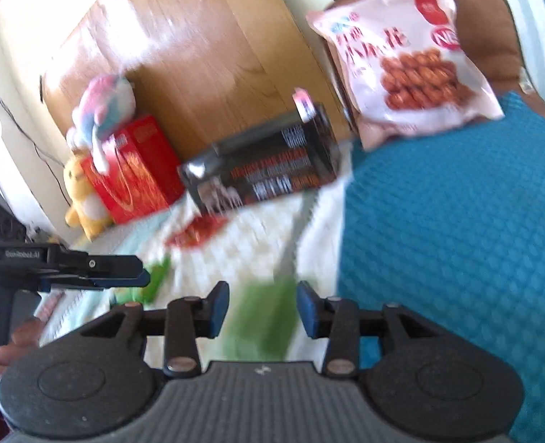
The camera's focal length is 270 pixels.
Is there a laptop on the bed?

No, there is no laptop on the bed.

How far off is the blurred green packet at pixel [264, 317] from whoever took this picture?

The blurred green packet at pixel [264, 317] sits about 17.4 cm away.

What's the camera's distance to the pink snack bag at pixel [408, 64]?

About 25.8 cm from the camera.

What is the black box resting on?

The patterned bed sheet

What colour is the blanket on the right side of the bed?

The blanket is blue.

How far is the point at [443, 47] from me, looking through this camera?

Around 22.9 cm.

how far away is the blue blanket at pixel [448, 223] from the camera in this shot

16.9 cm or so.

